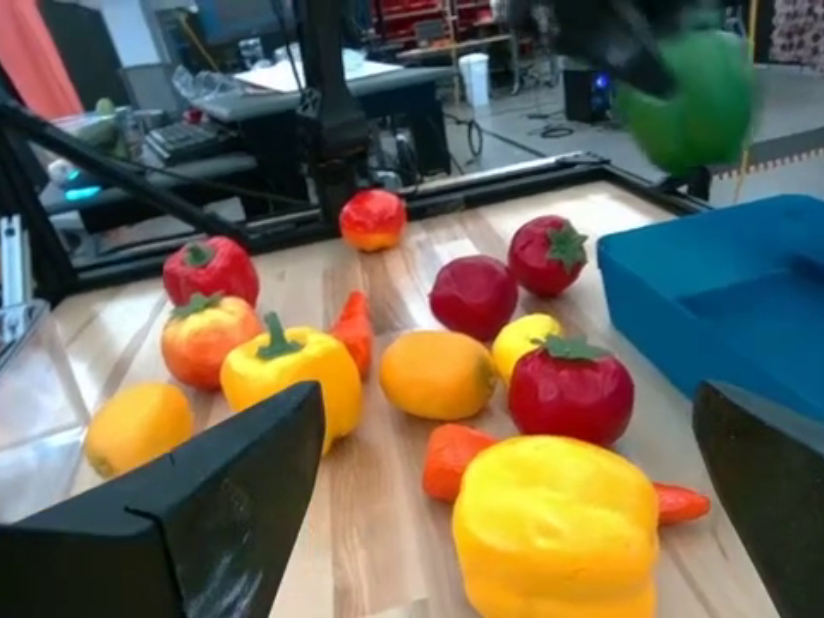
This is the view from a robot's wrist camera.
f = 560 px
With respect to the image's vertical axis, is the orange carrot at <682, 503> displaced down or up from the blue tray at <785, 297>? down
To get the orange carrot at <682, 503> over to the blue tray at <785, 297>, would it have to move closer to the camera or farther from the camera? farther
With the blue tray at <785, 297> as the goal, is the required motion of the yellow pepper at <557, 505> to the left or to the right in the image? right
Look at the yellow pepper at <557, 505>. Is the blue tray at <785, 297> farther from the camera than that, or closer? farther
Find the yellow pepper at <557, 505> in the image. Is the orange carrot at <682, 503> to the right or left of it? right
Toward the blue tray at <785, 297>, does the yellow pepper at <557, 505> need to move up or down in the image? up
